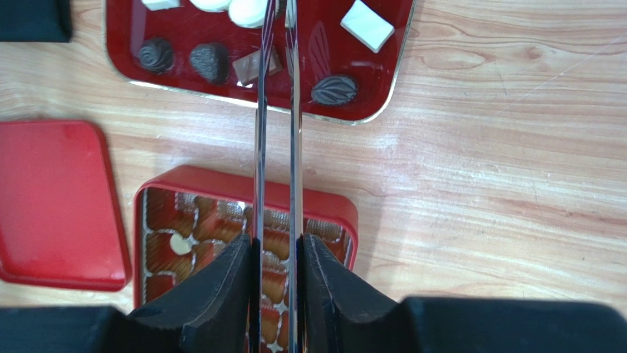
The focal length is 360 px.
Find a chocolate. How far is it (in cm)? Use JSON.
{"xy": [336, 90], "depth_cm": 27.3}
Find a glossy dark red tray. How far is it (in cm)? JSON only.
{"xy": [333, 53], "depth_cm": 28.0}
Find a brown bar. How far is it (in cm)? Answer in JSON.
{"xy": [246, 66], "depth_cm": 28.3}
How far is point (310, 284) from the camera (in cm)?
9.4
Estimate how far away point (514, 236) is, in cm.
29.5
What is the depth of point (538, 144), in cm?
27.1
